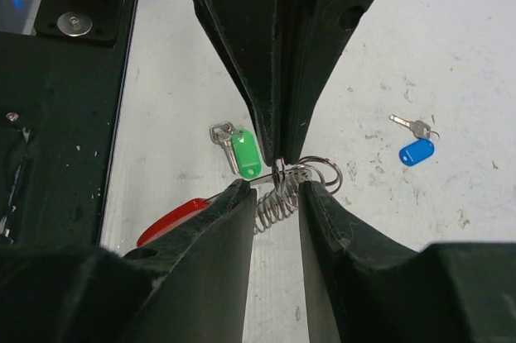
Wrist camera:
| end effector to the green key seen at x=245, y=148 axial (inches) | 5.3 |
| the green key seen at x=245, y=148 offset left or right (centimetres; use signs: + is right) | -3.2 |
